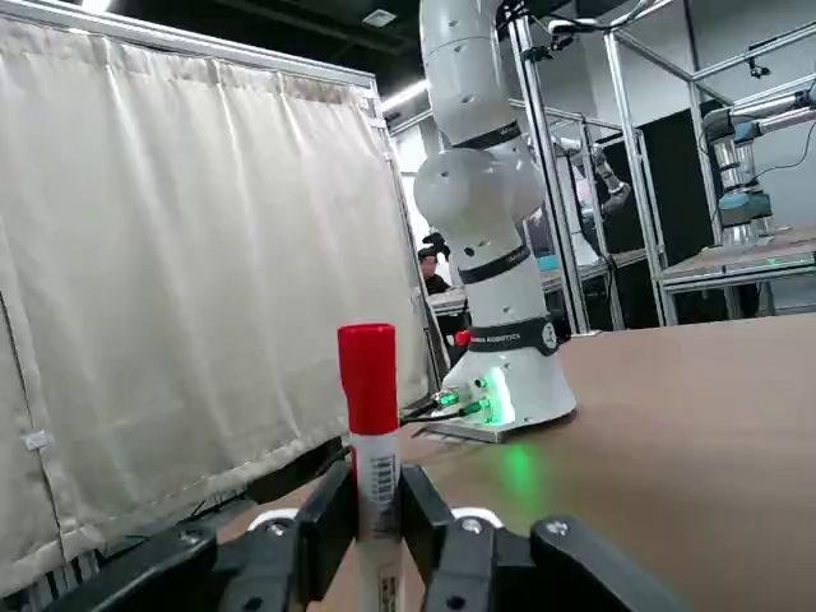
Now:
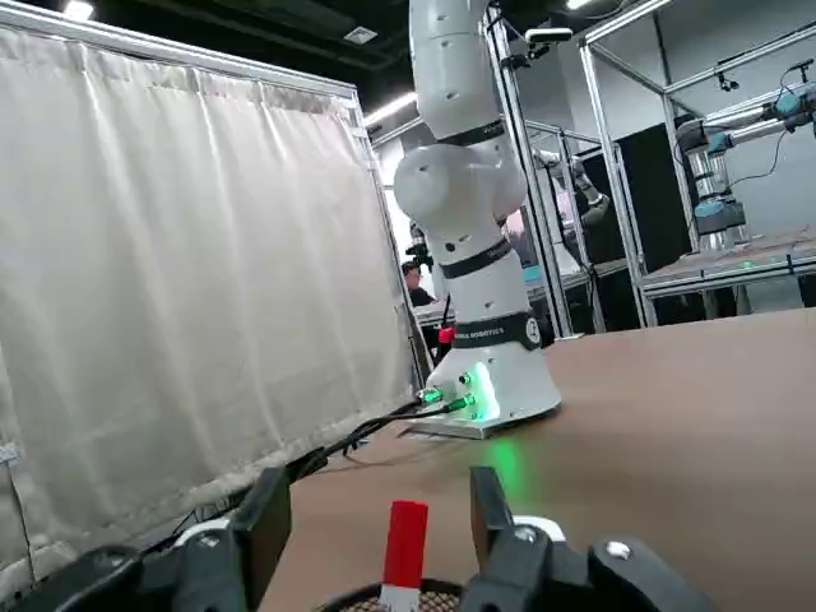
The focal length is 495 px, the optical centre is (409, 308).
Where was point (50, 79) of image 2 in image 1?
[74, 74]
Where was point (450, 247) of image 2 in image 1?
[470, 252]
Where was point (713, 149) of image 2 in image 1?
[740, 138]
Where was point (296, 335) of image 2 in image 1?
[313, 327]
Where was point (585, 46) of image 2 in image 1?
[610, 33]
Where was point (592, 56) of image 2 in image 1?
[616, 43]
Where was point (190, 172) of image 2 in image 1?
[210, 165]
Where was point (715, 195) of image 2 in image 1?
[741, 186]
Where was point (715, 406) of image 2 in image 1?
[733, 417]
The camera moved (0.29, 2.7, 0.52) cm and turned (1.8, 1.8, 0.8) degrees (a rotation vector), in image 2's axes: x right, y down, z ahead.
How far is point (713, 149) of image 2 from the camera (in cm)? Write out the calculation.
In image 1: (740, 138)
Lens distortion: small
Without the rotation = (740, 138) rotated by (-1.8, -1.8, -0.8) degrees = (713, 154)
Shift in y = 154 - 149 = 5 px, too small to triangulate
Depth by eye ≈ 240.1 cm
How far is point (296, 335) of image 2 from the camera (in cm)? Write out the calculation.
In image 1: (313, 327)
Lens distortion: small
Without the rotation = (313, 327) rotated by (-1.8, -1.8, -0.8) degrees = (297, 344)
Shift in y = 344 - 335 = 9 px, too small to triangulate
Depth by eye ≈ 143.0 cm
